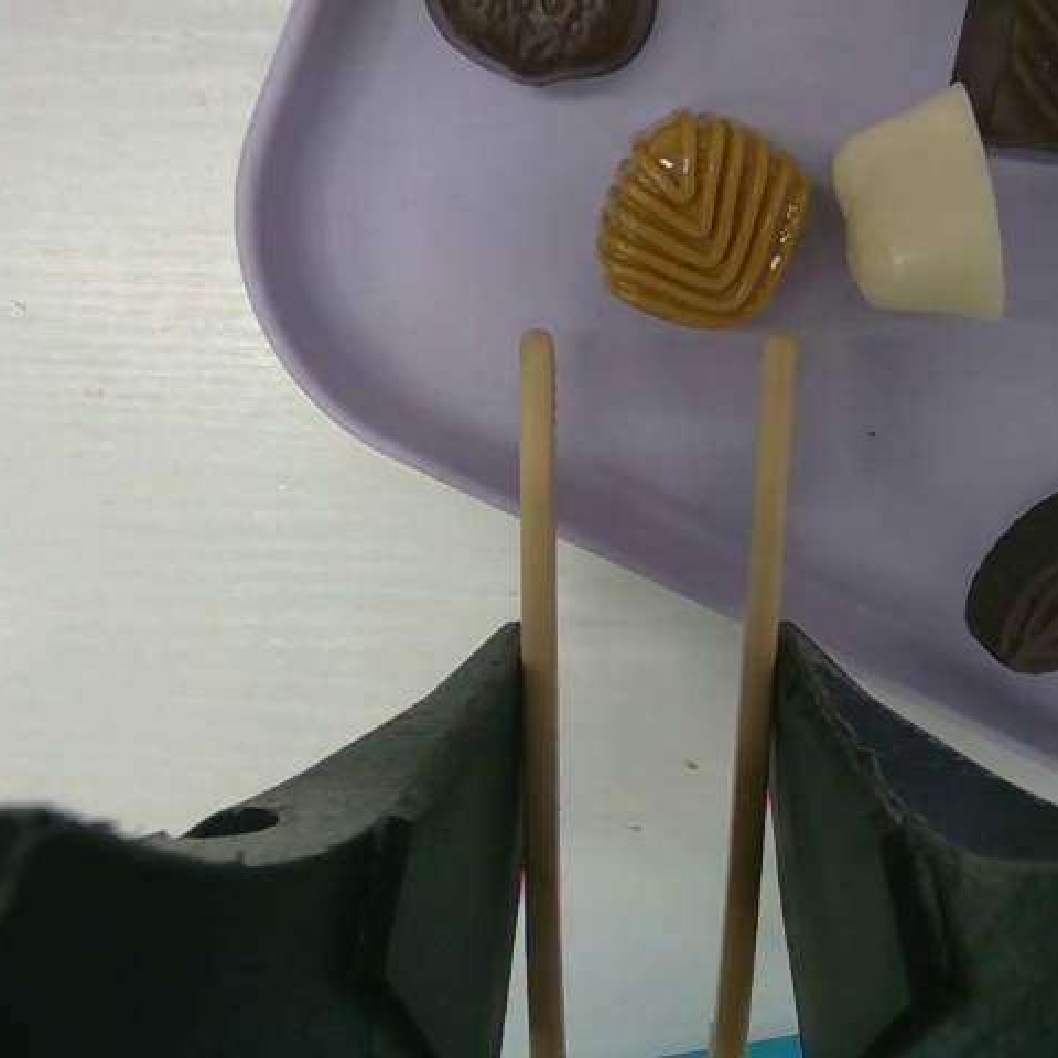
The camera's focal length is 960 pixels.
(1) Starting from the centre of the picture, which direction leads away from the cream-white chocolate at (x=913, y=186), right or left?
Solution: left
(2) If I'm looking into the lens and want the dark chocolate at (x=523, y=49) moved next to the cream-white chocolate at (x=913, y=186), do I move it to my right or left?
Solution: left
